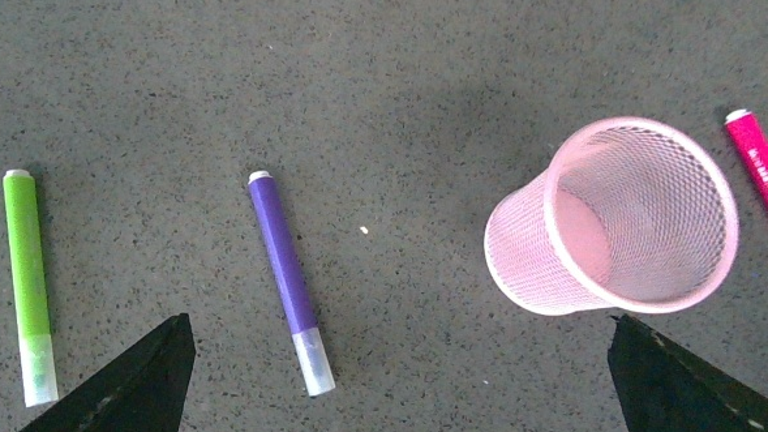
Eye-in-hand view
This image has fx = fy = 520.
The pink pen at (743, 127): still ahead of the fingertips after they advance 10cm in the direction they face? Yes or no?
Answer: yes
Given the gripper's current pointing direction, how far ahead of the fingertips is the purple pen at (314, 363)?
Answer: 5.1in
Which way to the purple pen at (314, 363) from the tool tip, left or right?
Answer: left
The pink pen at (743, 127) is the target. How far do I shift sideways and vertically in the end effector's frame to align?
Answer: right 10.3in / down 1.9in
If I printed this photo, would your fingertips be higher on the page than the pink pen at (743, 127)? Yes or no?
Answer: no
